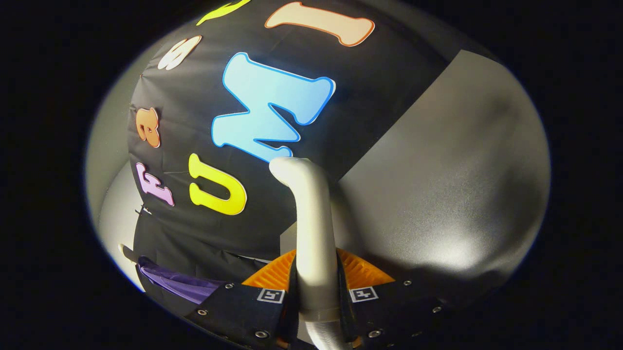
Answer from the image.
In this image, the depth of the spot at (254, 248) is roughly 32.8 inches.
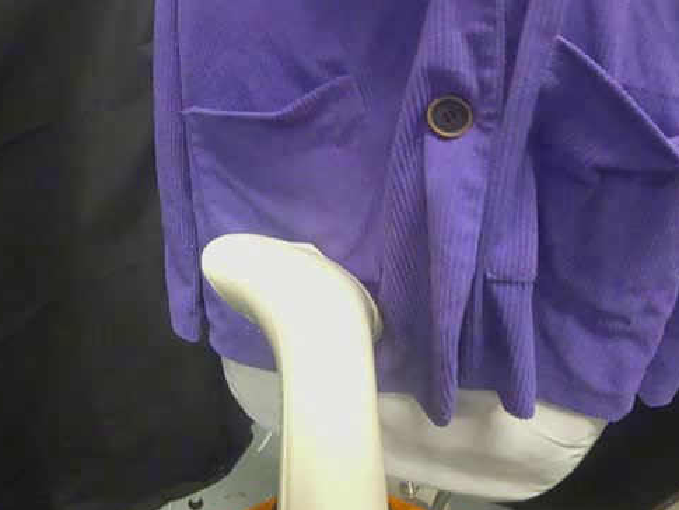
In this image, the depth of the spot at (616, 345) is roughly 9.7 inches.
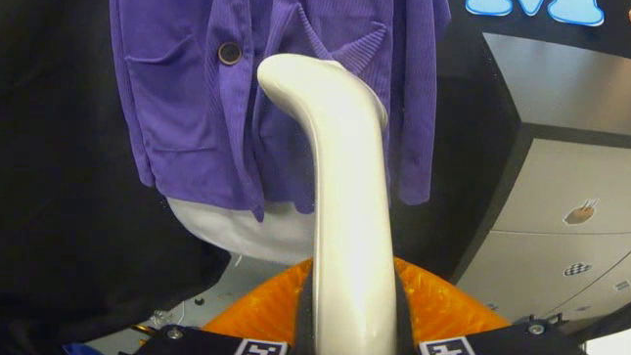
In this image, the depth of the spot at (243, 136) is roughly 11.4 inches.
